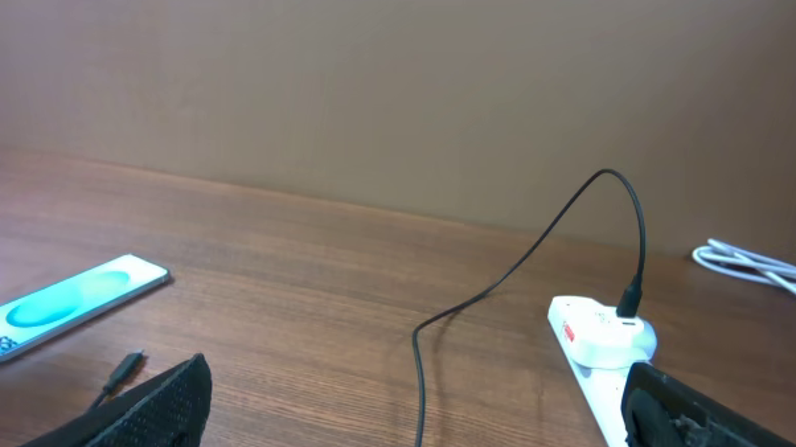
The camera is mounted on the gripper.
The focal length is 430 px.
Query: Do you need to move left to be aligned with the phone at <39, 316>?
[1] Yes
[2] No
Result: [1] Yes
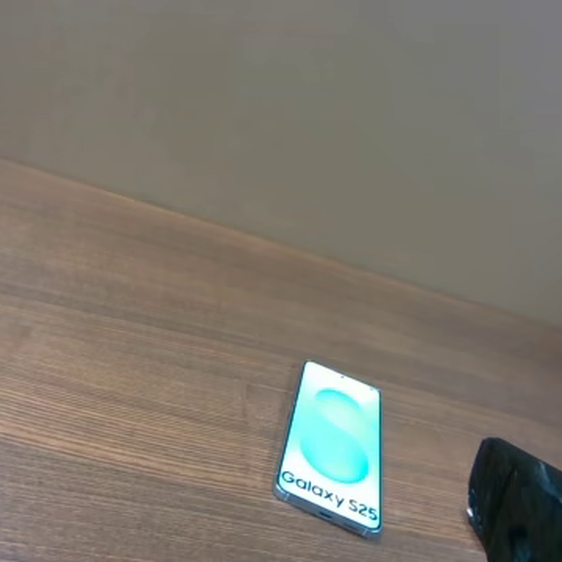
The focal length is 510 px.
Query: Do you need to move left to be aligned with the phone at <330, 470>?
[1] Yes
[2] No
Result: [2] No
